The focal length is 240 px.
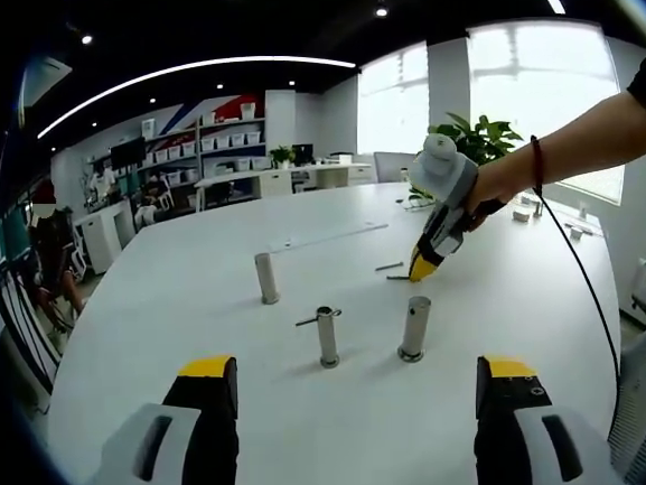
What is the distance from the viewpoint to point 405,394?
16.0 centimetres

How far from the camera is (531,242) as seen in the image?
44.5cm

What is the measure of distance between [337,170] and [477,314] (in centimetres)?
354.1

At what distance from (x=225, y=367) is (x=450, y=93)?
3181 millimetres

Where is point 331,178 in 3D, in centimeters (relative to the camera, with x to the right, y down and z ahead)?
(13.3, -104.2, 377.1)

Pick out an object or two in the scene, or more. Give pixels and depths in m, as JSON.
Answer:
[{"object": "potted plant", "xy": [471, 140], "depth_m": 0.670}]

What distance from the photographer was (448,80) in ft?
6.883

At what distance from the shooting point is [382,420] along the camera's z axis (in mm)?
141

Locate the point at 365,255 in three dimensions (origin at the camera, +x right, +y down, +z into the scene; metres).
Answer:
(0.077, 0.024, 0.423)

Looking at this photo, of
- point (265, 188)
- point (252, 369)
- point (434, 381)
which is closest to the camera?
point (434, 381)

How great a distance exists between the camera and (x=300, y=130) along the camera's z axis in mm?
5493

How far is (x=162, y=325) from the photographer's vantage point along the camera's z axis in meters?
0.254

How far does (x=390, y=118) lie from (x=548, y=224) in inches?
134.80

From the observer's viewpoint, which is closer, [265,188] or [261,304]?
[261,304]

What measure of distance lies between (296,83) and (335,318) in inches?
246.43

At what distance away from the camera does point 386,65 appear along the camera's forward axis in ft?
10.189

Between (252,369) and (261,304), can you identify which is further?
(261,304)

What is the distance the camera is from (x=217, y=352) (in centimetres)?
21.9
